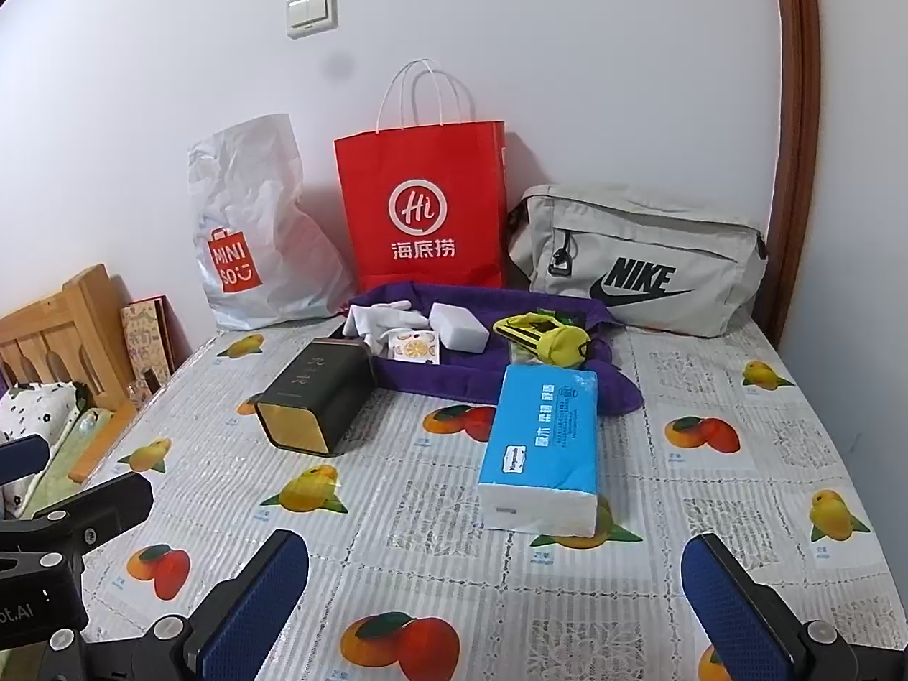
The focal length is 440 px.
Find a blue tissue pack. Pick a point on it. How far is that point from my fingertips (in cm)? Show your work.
Where the fingertips would meet: pixel (499, 529), depth ≈ 12.9 cm
Blue tissue pack: pixel (543, 451), depth ≈ 33.0 cm
Ahead = object depth − fingertip depth = 33.0 − 12.9 = 20.1 cm
Right of the fingertips ≈ 3.4 cm
Down from the fingertips ≈ -0.4 cm
Total distance = √(ahead² + right² + down²) = √(20.1² + 3.4² + (-0.4)²) = 20.4 cm
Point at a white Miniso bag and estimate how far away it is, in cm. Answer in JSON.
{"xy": [249, 228], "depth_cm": 50.9}
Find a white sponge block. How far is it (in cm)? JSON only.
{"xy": [460, 328], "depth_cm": 51.6}
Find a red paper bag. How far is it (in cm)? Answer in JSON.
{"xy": [420, 205], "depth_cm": 57.3}
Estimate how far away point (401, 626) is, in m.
0.279
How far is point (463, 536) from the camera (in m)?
0.339
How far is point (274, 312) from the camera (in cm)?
60.6
